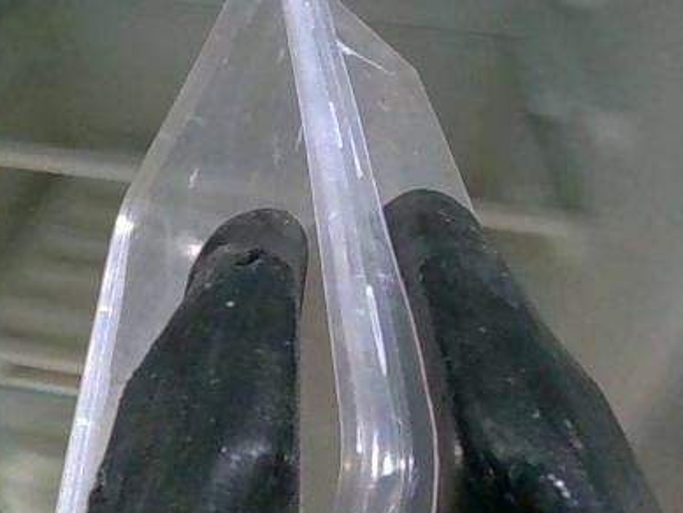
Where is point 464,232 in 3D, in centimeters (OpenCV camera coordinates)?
(1.4, -0.3, 8.3)

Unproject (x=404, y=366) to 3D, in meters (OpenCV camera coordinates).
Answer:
(0.006, 0.011, 0.074)

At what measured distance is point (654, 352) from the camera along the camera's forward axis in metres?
0.276

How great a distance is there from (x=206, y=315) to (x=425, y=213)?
31 mm

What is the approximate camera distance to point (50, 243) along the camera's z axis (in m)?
0.500

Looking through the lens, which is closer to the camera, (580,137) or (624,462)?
(624,462)

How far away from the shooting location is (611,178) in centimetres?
32.3

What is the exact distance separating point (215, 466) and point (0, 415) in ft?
1.581

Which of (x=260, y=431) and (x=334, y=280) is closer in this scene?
(x=260, y=431)

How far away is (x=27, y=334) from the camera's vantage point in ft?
1.445

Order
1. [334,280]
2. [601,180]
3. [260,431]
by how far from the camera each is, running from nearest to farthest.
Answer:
1. [260,431]
2. [334,280]
3. [601,180]

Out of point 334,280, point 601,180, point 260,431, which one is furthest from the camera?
point 601,180

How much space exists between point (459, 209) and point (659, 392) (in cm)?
21.4

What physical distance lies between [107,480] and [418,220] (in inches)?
1.75

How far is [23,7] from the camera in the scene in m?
0.479

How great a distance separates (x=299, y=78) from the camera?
10.8 cm

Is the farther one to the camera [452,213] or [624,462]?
[452,213]

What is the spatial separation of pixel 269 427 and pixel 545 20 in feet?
1.361

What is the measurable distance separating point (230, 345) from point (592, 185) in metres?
0.309

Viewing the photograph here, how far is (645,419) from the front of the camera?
0.280 metres

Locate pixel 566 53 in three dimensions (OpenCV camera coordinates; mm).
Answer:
(122, -111, 388)

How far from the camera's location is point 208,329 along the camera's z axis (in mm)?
67

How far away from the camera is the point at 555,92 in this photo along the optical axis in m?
0.397
